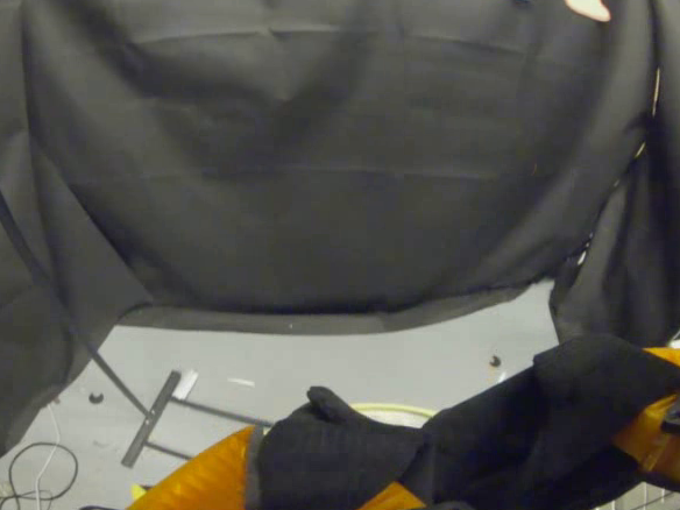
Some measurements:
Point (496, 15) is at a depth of 48.1 centimetres.
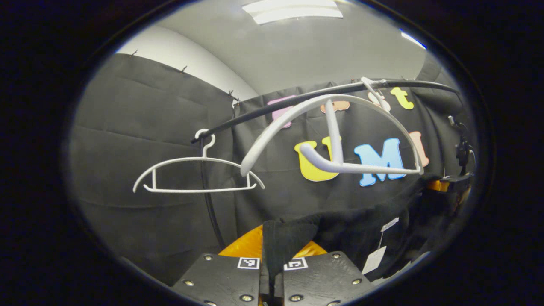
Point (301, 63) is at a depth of 189.2 centimetres.
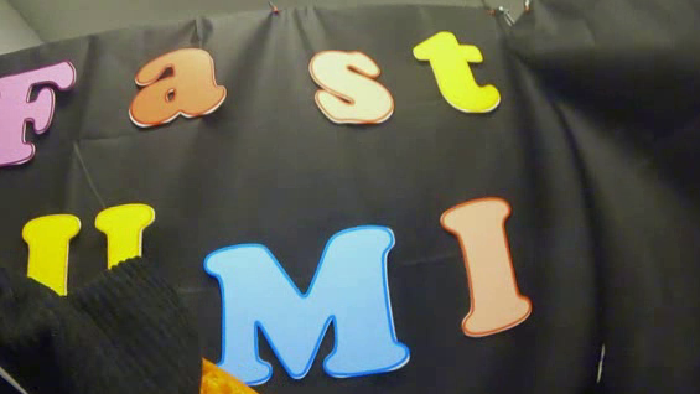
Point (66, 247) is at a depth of 58.9 centimetres.
